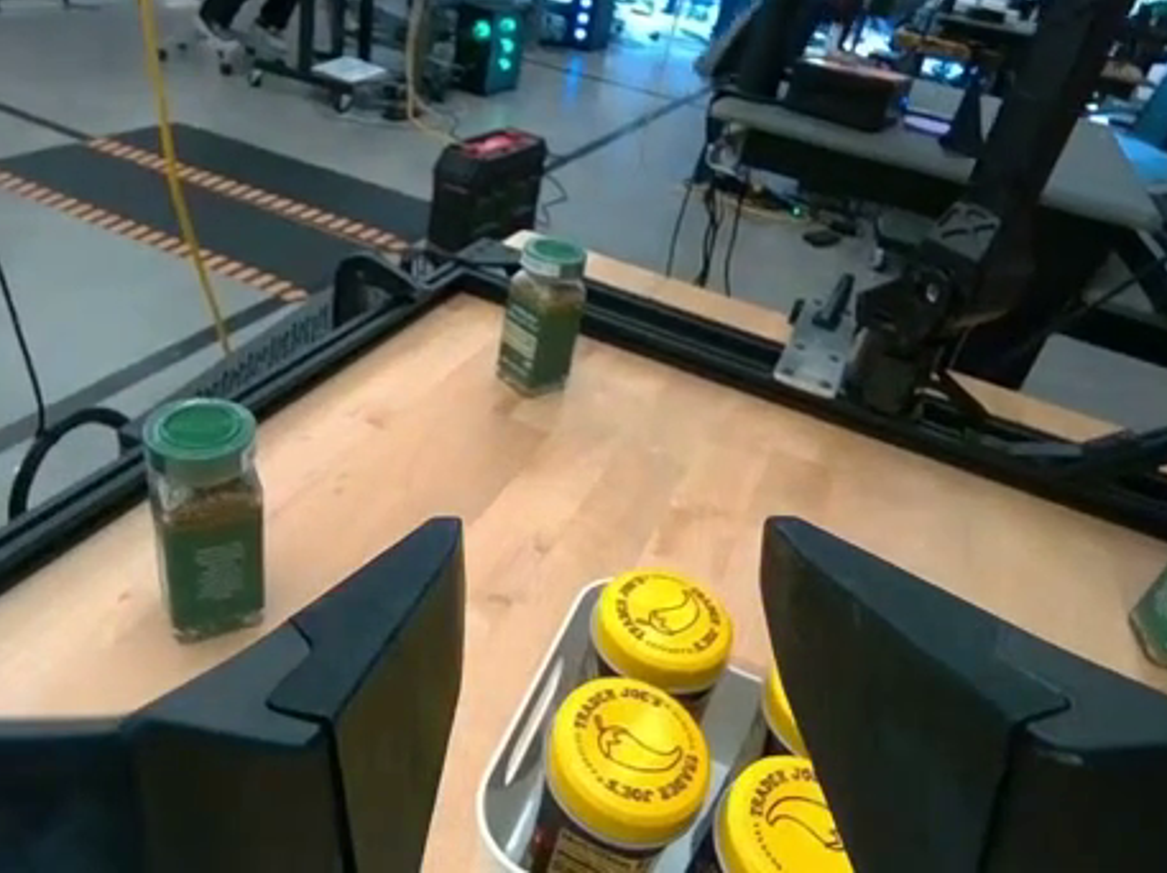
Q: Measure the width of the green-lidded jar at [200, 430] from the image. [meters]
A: 0.044 m or so.
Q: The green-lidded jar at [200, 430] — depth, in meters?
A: Looks like 0.342 m.
